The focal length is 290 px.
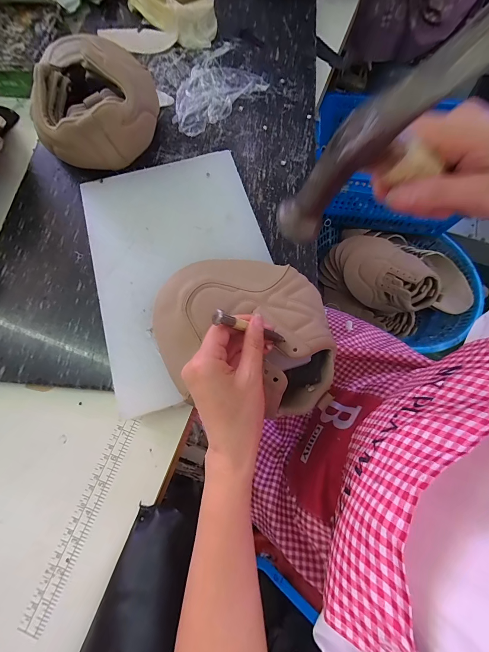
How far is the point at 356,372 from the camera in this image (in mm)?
485

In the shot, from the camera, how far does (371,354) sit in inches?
18.17

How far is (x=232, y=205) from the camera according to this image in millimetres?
349

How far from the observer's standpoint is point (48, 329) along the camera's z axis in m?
0.316

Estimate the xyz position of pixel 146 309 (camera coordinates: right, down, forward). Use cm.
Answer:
(-10.6, -1.7, 30.7)

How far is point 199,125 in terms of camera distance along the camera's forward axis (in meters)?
0.412

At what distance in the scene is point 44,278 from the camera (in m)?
0.335

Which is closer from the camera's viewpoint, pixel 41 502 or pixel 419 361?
pixel 41 502

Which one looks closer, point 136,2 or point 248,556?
point 248,556

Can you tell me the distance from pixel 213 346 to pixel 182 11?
526mm

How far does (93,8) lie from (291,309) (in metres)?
0.632

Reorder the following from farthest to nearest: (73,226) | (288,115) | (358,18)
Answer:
(358,18), (288,115), (73,226)

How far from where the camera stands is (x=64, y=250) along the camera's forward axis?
34.7 centimetres

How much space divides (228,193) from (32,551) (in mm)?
424

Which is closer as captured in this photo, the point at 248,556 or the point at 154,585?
the point at 248,556

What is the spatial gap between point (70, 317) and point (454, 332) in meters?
0.920

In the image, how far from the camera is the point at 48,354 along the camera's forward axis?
1.006 ft

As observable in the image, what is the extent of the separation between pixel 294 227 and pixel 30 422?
329 millimetres

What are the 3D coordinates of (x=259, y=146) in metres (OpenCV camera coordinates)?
(0.021, -0.254, 0.404)

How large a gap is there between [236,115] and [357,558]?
519 mm

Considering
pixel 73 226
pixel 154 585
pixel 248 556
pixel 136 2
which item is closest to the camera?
pixel 248 556

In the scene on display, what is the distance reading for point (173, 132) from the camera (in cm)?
40.6

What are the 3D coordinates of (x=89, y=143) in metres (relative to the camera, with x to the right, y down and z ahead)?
(-0.171, -0.202, 0.314)
